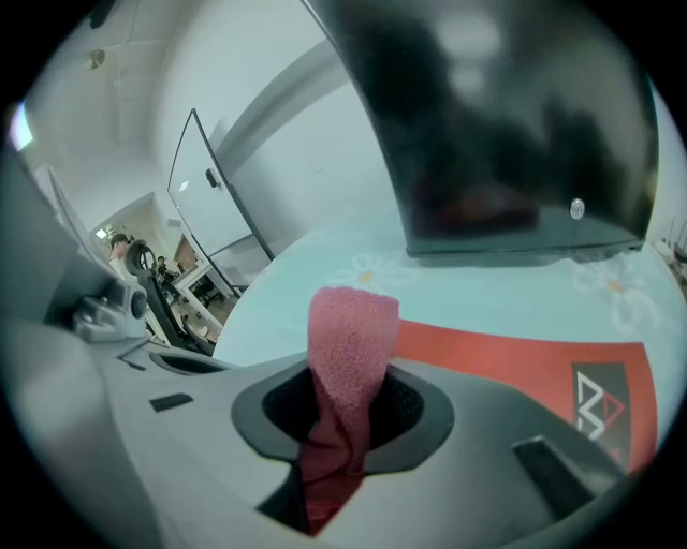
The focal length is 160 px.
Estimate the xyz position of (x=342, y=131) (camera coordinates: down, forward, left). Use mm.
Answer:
(-630, 591, 1)

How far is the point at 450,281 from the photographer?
17.5 cm

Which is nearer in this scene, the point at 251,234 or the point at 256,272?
the point at 251,234

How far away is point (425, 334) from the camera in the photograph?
107mm

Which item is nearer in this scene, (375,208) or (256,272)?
(375,208)

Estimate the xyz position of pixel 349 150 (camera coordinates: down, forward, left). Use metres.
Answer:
(-0.554, 0.638, -0.028)

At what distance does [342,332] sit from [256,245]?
1499mm

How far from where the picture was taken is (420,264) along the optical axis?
223mm

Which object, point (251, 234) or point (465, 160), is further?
point (251, 234)

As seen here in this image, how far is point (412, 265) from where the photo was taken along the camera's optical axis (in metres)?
0.228

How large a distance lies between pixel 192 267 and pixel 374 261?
2.598 meters

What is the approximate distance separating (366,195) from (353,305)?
781mm

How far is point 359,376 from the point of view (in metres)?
0.065

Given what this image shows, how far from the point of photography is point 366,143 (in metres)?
0.589

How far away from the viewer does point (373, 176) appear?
2.209 feet

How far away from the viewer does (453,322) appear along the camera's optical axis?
13.6 centimetres

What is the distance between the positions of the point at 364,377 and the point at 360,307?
1.30 inches

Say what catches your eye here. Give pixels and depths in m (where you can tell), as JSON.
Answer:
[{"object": "cloth", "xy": [349, 344], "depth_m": 0.068}, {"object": "book", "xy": [515, 359]}]
